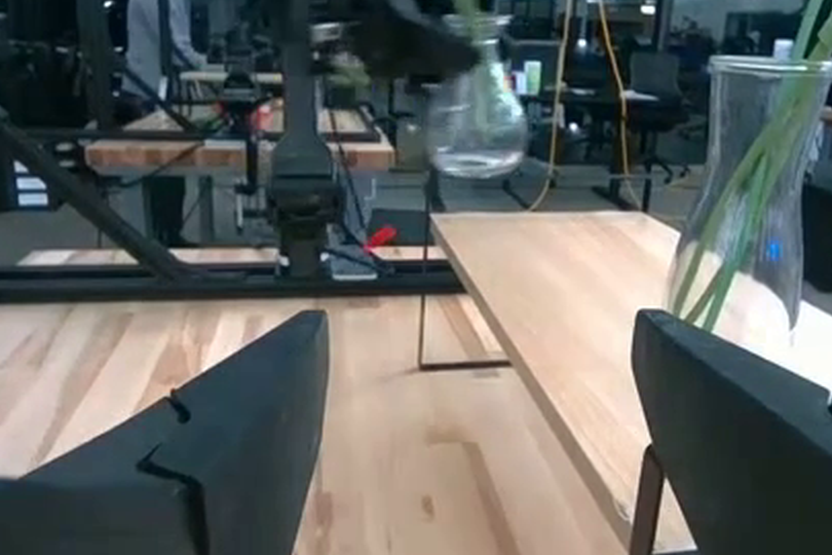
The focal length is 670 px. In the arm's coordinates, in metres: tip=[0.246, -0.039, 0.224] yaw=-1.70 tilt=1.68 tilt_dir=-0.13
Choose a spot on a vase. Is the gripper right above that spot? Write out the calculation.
Vase: at (736, 276)
Where the gripper would land: below the image
Gap right in the image ≈ 0.109 m
Gap up in the image ≈ 0.149 m
Image right, in the arm's axes = (cos(yaw), sin(yaw)) = (cos(-1.70), sin(-1.70)) = (-0.129, -0.992)
Image up, in the arm's axes = (-sin(yaw), cos(yaw)) = (0.992, -0.129)
Move = gap right × image right + gap up × image up = 0.109 × (-0.129, -0.992) + 0.149 × (0.992, -0.129) = (0.134, -0.127) m
New position = tip + move = (0.246, -0.039) + (0.134, -0.127) = (0.380, -0.166) m
Length of the move = √(0.134² + (-0.127)²) = 0.185 m
Lined up (within 0.02 m)? 0.185 ≥ 0.02, so no
